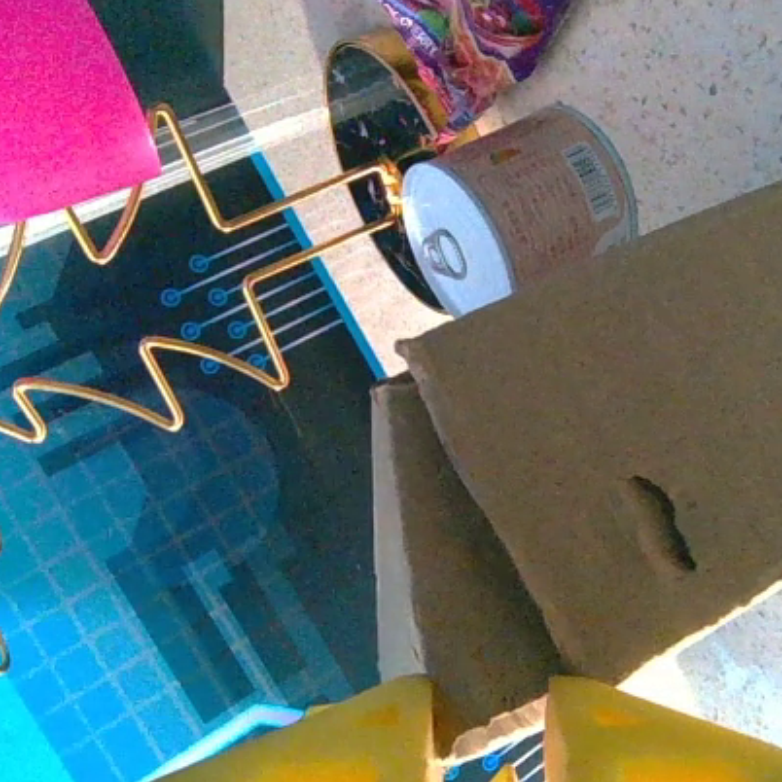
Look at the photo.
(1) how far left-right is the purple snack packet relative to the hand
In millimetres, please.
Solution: left 6 mm
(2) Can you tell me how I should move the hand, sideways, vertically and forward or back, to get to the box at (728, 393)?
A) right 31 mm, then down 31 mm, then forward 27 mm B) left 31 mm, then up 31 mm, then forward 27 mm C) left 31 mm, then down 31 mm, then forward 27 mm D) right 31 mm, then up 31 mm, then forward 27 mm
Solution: D
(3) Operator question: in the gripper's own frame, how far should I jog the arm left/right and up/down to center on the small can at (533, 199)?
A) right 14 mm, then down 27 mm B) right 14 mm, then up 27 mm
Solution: B
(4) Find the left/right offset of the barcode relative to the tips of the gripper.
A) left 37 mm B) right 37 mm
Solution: B
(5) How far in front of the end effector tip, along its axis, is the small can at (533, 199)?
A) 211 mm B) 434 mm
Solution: A
